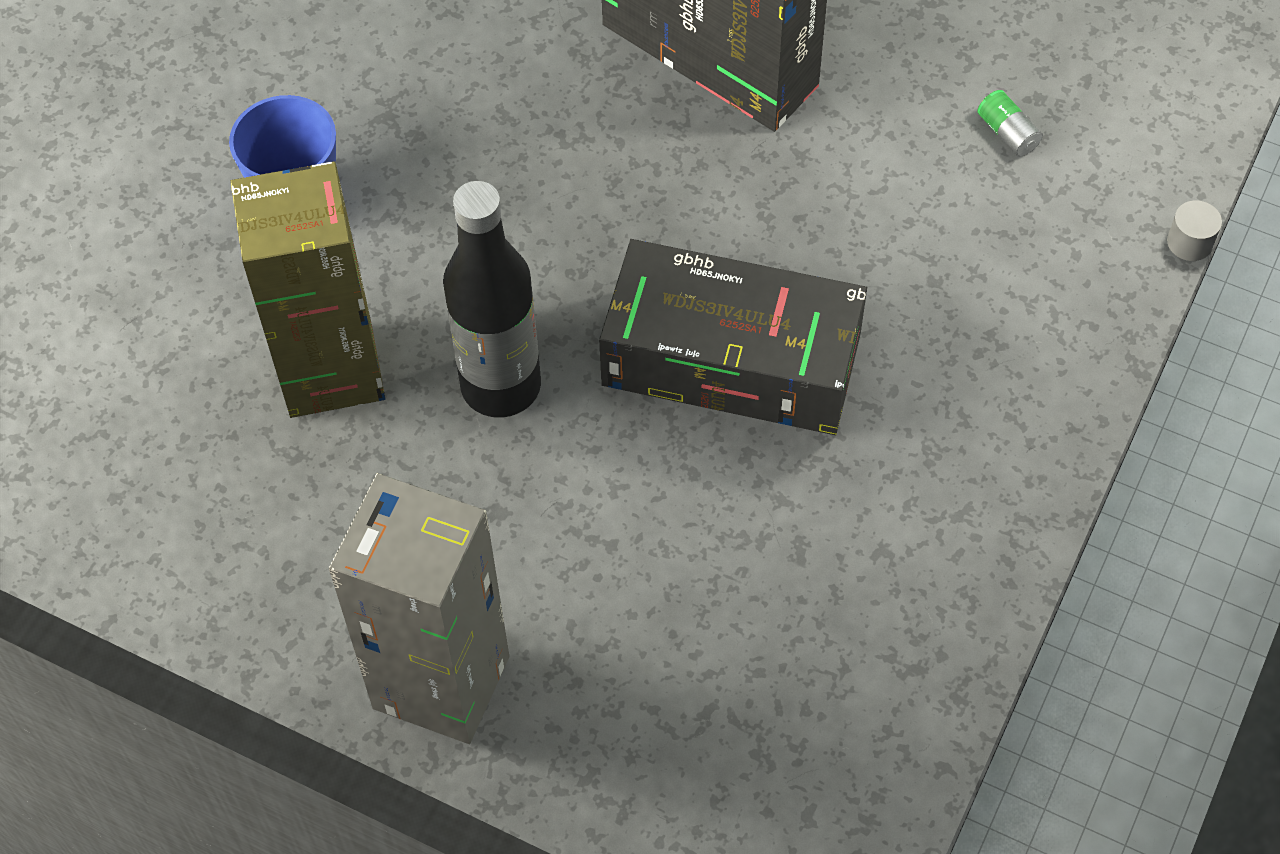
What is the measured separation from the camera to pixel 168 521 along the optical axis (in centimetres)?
155.0

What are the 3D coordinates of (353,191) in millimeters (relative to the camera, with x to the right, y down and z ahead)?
(-223, -184, 1691)

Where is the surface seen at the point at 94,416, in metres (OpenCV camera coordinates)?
(-0.401, -0.008, 1.594)

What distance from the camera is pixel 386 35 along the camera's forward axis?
1.767 meters

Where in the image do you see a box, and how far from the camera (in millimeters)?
[422,606], 1281 millimeters

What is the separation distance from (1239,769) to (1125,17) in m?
0.809

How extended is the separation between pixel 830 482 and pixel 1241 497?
112.1 centimetres

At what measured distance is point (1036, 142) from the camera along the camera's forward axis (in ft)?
5.555

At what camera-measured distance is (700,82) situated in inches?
68.23

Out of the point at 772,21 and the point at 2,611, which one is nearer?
the point at 2,611

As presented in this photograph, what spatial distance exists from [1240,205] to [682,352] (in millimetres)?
1416

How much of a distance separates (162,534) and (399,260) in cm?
28.1

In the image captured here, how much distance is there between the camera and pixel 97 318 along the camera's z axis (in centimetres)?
163.6

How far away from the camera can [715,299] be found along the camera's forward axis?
5.115ft

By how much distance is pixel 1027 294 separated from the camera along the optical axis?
163.6cm

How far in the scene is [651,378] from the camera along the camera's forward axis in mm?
1573

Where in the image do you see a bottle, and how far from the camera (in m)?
(490, 309), 1.465 m

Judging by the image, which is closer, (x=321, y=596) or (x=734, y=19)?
(x=321, y=596)
